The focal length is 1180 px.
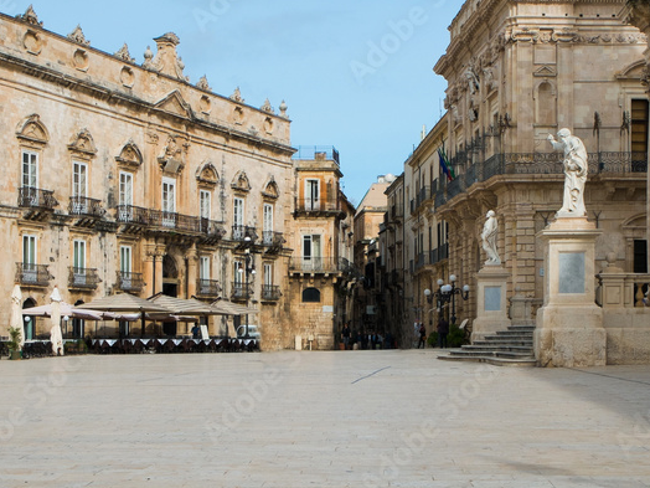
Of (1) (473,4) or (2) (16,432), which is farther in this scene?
(1) (473,4)

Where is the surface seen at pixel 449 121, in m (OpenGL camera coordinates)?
(5.74, 5.65, -54.18)

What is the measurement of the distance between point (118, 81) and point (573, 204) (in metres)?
36.0

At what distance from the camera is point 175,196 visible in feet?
193

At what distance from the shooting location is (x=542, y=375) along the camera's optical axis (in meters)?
19.0

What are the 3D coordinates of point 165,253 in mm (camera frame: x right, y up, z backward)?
(-7708, -472, -57271)

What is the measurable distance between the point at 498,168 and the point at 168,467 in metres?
34.3

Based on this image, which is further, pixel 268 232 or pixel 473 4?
pixel 268 232

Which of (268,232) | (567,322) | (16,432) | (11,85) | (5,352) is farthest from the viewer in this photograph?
(268,232)

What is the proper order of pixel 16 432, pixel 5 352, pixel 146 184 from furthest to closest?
pixel 146 184
pixel 5 352
pixel 16 432

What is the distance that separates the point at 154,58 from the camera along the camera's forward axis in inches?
2307

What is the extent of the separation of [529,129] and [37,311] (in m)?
18.5

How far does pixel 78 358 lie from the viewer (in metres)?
40.0

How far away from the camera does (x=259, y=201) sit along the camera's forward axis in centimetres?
6656

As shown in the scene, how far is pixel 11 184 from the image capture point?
46476 millimetres

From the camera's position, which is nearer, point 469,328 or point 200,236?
point 469,328

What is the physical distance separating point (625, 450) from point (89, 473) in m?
3.87

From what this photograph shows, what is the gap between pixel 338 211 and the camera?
75.6m

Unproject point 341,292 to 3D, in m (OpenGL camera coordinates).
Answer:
(1.09, -3.14, -76.93)

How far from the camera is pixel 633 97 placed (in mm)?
40955

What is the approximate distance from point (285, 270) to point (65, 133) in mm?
21270

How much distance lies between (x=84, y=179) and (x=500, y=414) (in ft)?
137

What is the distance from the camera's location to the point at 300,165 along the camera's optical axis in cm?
7915
